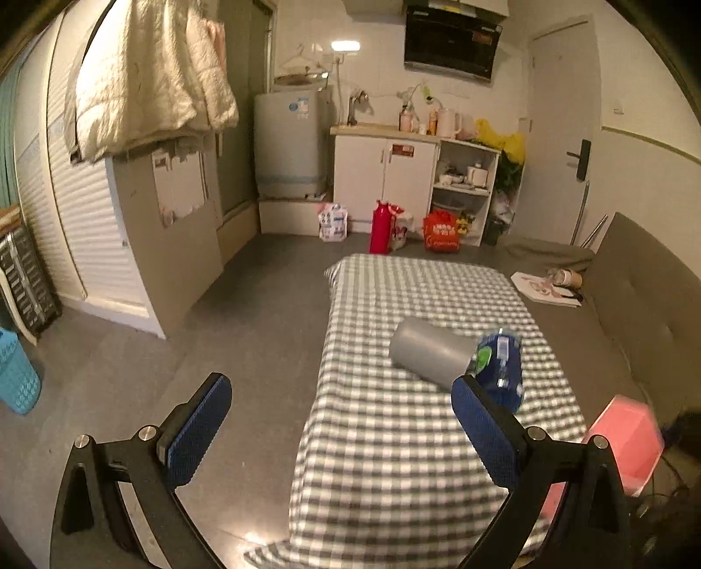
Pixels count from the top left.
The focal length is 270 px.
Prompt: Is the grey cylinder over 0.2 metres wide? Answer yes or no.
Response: No

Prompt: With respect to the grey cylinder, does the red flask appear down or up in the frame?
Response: up

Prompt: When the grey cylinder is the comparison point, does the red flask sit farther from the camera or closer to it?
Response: farther

